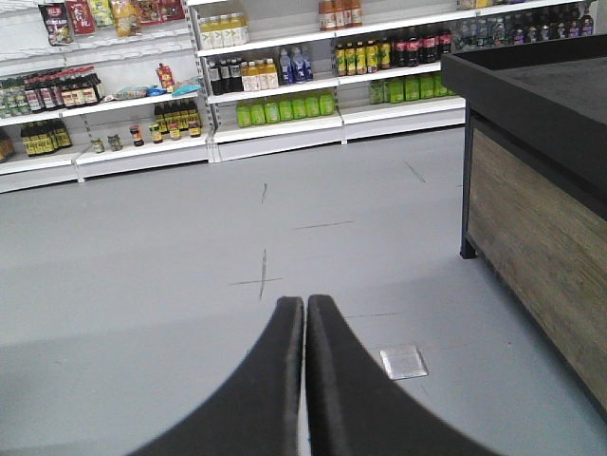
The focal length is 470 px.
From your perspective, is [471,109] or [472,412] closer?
[472,412]

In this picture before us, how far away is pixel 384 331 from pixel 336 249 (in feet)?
1.79

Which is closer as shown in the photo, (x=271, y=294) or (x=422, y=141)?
(x=271, y=294)

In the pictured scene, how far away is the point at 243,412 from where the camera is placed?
0.08 metres

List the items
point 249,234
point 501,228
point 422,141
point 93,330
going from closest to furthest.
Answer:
point 501,228, point 93,330, point 249,234, point 422,141

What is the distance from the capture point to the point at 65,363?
1.59 metres

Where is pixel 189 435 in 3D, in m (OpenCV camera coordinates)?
(-0.018, 0.036, 0.076)

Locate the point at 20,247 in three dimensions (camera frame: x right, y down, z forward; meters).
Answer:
(-1.457, 0.177, 2.460)

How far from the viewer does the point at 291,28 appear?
10.755 feet

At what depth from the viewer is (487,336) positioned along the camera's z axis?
140.9 cm

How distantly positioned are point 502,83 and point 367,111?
7.223 ft

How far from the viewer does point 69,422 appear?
1347 mm

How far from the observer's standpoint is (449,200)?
7.341ft

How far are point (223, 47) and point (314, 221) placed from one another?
1486 mm

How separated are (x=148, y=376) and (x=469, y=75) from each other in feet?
4.30

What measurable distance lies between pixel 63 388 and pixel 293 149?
212.4 centimetres

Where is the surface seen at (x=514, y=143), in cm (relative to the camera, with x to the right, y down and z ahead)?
(56.4, -18.4, 125.5)

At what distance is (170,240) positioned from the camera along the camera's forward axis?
2.31 m

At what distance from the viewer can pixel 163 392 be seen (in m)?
1.40

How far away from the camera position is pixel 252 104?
3.28m

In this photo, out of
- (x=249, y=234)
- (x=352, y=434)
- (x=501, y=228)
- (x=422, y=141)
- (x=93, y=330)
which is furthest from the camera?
(x=422, y=141)

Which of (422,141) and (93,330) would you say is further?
(422,141)

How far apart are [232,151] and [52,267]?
1.40 meters
